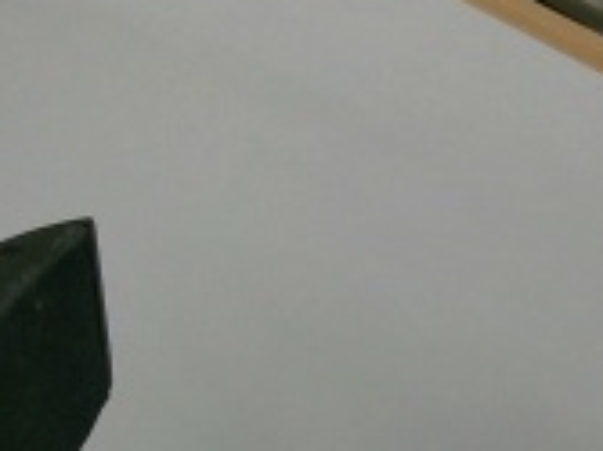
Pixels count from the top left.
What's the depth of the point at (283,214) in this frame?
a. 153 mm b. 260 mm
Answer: b. 260 mm
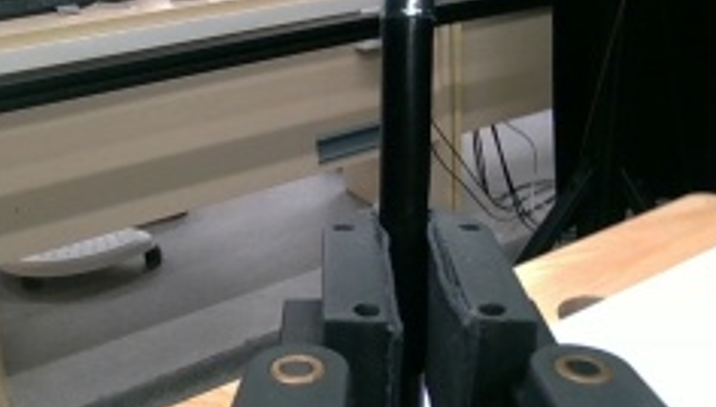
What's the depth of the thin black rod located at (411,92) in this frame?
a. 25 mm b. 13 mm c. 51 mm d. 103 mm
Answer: d. 103 mm
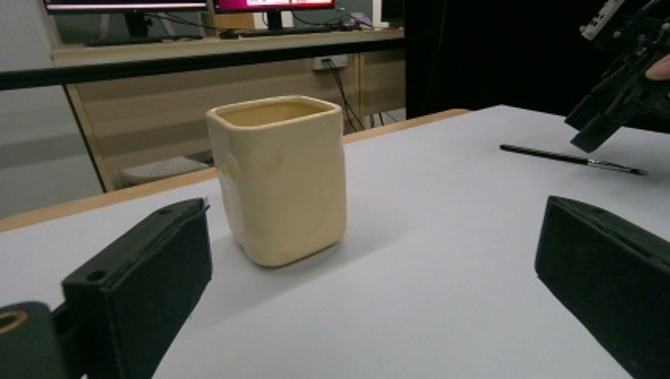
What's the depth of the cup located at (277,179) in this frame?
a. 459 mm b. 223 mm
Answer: b. 223 mm
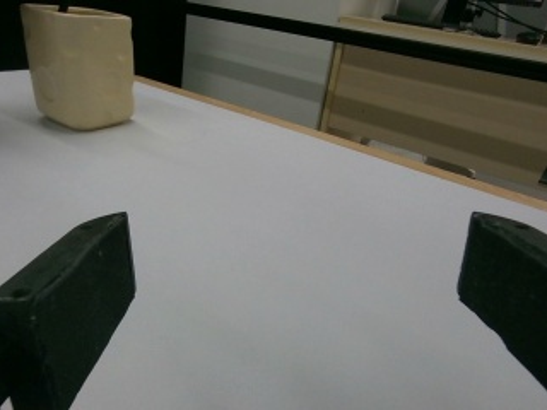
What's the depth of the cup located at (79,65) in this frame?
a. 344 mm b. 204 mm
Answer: a. 344 mm
